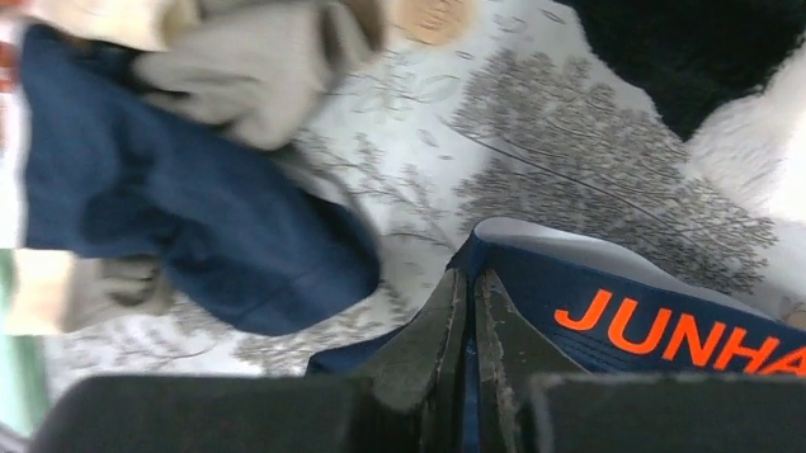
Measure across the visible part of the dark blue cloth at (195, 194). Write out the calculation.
Physical size ≈ 17.2 cm
Edge pixels: (30, 130), (378, 265)
Size in pixels = √((378 − 30)² + (265 − 130)²) = 373 px
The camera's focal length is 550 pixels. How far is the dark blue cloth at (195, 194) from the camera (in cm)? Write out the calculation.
Distance from the camera = focal length × physical size / size in pixels = 550 × 17.2 / 373 = 25.4 cm
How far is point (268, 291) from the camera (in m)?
0.264
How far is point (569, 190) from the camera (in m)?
0.215
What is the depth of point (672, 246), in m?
0.207
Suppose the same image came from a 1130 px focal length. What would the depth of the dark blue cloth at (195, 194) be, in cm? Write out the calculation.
Distance from the camera = focal length × physical size / size in pixels = 1130 × 17.2 / 373 = 52.1 cm
